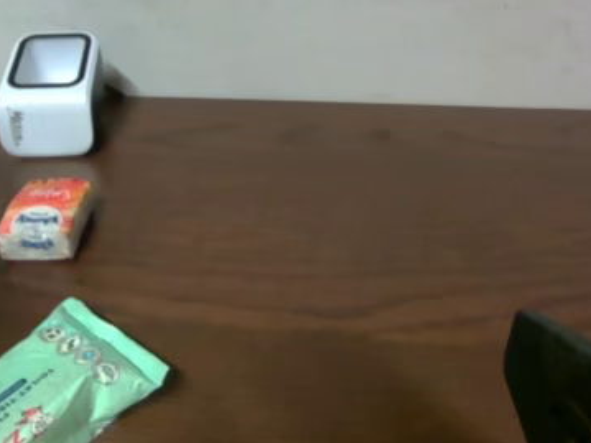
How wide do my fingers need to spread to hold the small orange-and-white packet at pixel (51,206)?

Best guess: 0.056 meters.

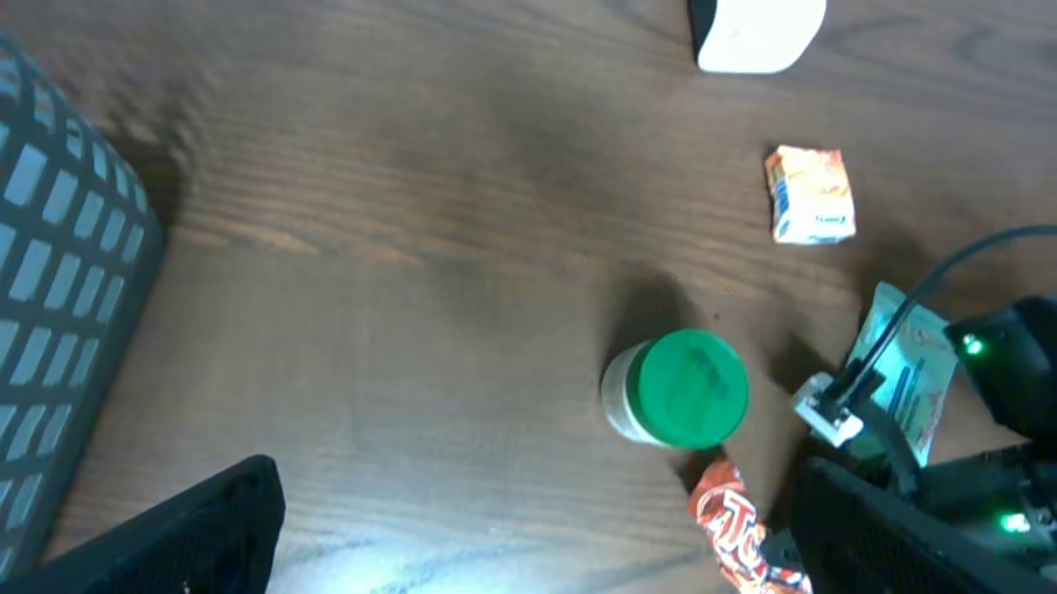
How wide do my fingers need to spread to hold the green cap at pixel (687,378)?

Best guess: 0.067 meters.

